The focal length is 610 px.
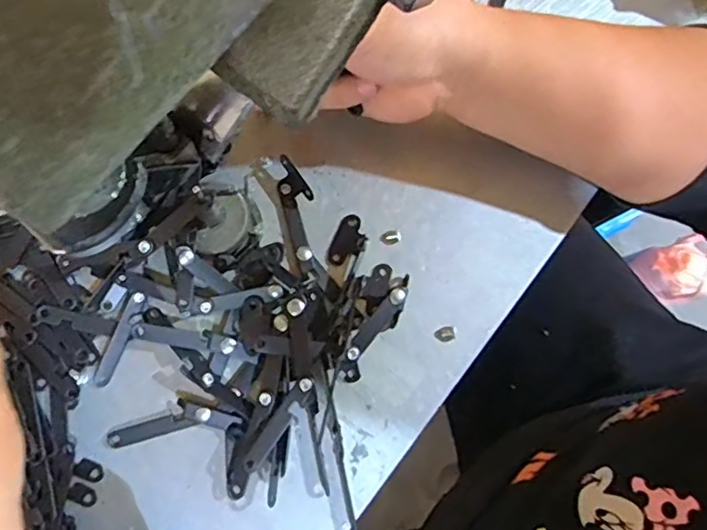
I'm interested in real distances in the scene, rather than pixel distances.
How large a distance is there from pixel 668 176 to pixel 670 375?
231mm

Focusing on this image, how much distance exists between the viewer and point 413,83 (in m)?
0.28

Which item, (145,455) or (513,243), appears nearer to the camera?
(145,455)

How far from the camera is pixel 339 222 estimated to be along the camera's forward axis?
33.5 centimetres

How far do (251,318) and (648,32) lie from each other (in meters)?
0.24

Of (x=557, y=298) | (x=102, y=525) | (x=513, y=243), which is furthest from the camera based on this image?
(x=557, y=298)

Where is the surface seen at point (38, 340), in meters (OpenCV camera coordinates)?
(-0.162, 0.039, 0.305)

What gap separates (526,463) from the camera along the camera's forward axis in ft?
1.48

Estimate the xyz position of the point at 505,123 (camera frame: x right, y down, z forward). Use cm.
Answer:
(7.4, -7.0, 30.3)

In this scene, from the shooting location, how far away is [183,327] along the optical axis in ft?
1.04

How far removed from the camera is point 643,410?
0.36m

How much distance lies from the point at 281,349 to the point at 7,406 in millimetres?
121

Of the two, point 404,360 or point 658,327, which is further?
point 658,327

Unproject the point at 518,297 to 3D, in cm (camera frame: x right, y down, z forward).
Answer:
(8.7, 1.6, 34.0)

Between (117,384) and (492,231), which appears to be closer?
(117,384)

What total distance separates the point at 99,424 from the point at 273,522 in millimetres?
99

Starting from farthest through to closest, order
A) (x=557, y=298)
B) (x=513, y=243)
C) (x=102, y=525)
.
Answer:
1. (x=557, y=298)
2. (x=513, y=243)
3. (x=102, y=525)

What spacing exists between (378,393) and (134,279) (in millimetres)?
138

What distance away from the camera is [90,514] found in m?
0.30

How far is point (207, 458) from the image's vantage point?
0.31 metres

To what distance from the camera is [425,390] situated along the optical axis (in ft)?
1.06

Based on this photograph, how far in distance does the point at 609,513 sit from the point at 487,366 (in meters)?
0.22

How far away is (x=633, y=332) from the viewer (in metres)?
0.51
